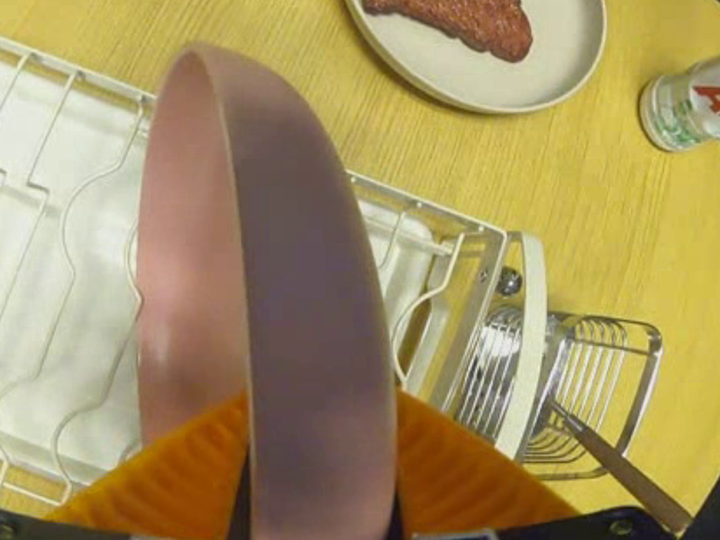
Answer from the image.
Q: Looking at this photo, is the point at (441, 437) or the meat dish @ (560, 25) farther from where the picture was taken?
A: The meat dish @ (560, 25) is further.
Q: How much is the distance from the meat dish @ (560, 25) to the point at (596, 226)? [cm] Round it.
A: Roughly 17 centimetres in a straight line.
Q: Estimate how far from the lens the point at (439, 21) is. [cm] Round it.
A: It's roughly 33 centimetres from the lens.
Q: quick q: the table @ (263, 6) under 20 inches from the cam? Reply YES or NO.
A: YES
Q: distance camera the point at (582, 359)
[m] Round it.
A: Looks like 0.37 metres.
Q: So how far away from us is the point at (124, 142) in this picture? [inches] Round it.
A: Around 12 inches.
